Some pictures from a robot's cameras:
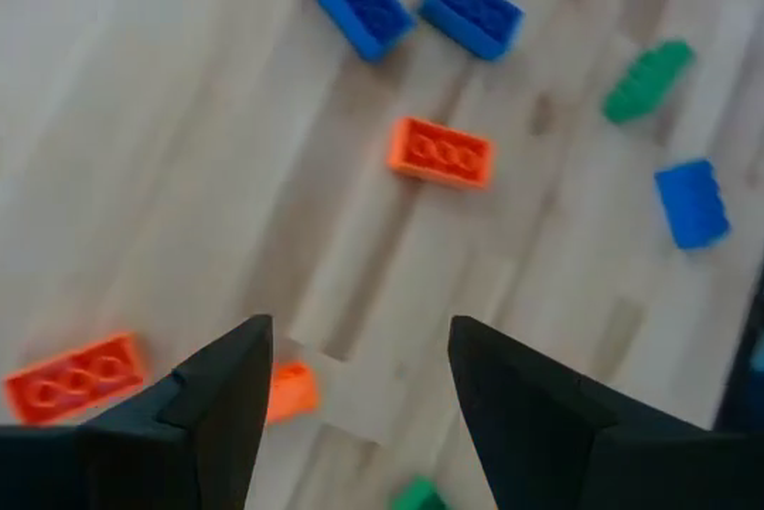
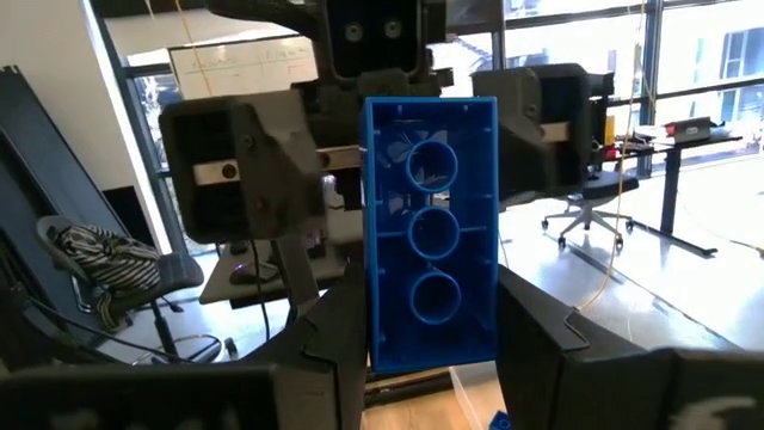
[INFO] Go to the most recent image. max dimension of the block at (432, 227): 62 mm
